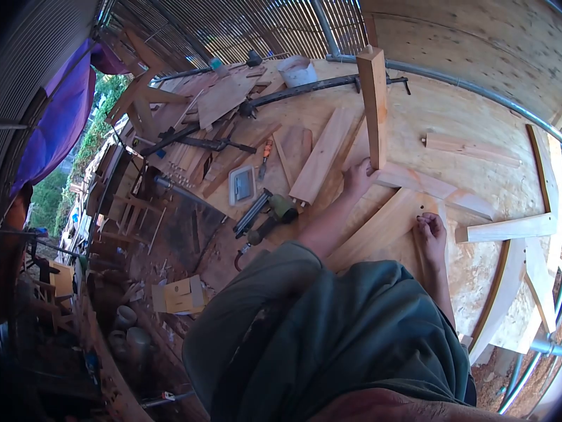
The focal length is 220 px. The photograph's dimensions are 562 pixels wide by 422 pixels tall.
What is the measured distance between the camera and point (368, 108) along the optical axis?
0.39 meters

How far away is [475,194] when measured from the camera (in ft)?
1.51

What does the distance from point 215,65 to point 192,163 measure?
2.310 ft

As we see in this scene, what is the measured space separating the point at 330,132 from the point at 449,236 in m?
0.54

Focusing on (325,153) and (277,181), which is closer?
(325,153)

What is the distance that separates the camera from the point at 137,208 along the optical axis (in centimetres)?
213.2

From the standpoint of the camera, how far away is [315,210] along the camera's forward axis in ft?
2.30

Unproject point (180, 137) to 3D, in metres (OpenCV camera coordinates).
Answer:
(-0.531, -0.381, 1.003)

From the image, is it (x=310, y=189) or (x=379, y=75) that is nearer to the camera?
(x=379, y=75)

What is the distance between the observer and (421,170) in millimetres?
577

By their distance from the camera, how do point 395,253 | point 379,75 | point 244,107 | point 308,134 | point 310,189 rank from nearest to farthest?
1. point 379,75
2. point 395,253
3. point 310,189
4. point 308,134
5. point 244,107

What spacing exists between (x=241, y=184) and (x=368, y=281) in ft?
2.30

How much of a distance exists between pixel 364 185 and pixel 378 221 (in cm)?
11.0

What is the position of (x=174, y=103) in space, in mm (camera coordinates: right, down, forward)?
(-868, -845, 1427)

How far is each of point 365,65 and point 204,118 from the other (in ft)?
2.63

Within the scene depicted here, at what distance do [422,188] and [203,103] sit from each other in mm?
1066

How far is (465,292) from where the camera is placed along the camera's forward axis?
420 millimetres

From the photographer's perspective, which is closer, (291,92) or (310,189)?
(310,189)

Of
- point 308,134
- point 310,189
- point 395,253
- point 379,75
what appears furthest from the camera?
point 308,134

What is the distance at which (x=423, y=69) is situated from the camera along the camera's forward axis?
61.6 cm

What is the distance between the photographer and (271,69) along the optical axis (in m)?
1.08

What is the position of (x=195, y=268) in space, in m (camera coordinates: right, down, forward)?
(-0.782, 0.523, 1.809)

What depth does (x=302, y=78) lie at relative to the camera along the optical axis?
80.5 cm
